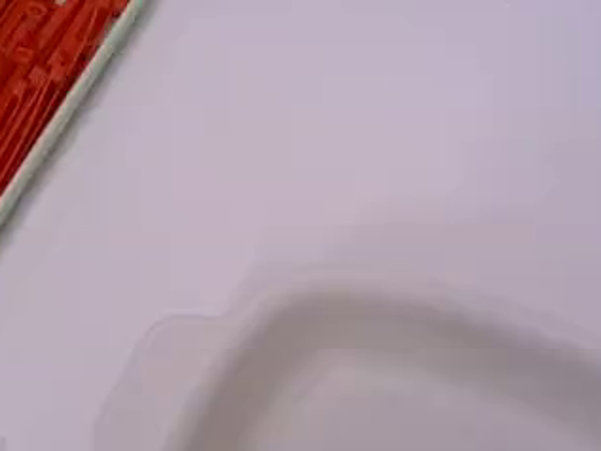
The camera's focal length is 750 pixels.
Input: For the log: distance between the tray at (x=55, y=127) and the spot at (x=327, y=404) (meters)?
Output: 0.170
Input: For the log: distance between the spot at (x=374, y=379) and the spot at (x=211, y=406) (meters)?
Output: 0.066
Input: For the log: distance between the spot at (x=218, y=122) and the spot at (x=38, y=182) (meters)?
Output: 0.085
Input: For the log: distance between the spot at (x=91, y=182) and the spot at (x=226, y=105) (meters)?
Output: 0.070
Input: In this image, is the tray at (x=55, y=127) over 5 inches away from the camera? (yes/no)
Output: Yes.
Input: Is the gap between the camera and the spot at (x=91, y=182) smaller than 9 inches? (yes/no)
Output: No.
